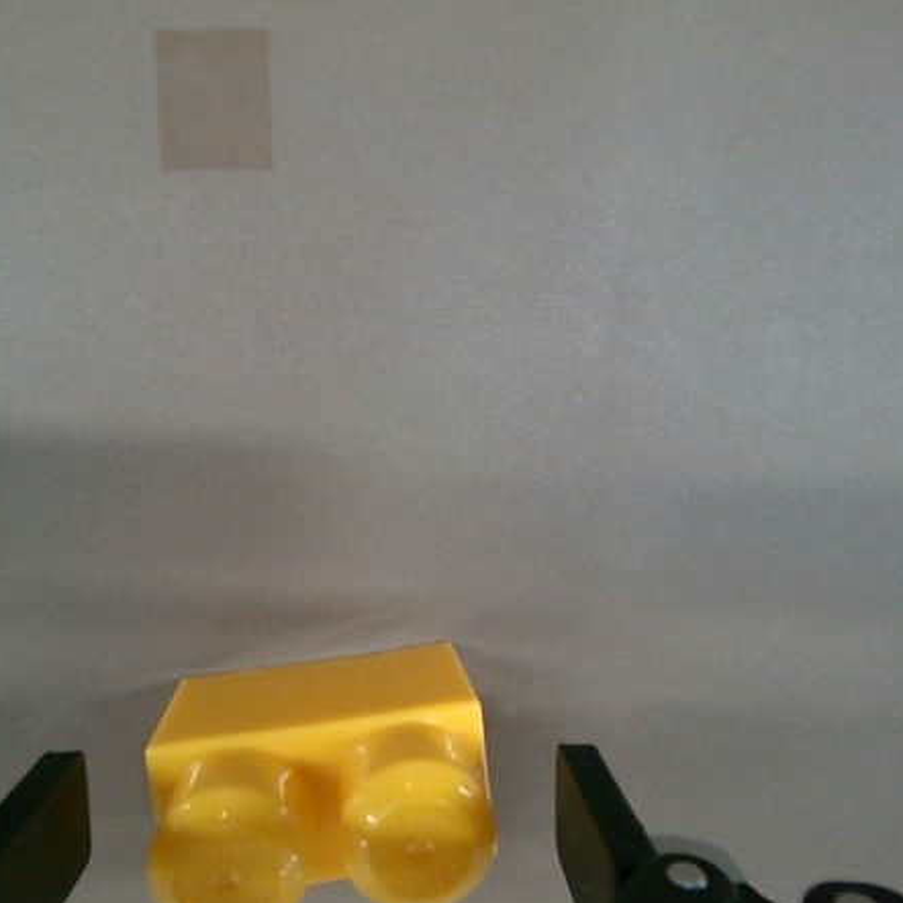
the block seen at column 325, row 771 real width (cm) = 5.7
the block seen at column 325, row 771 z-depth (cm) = 14.5
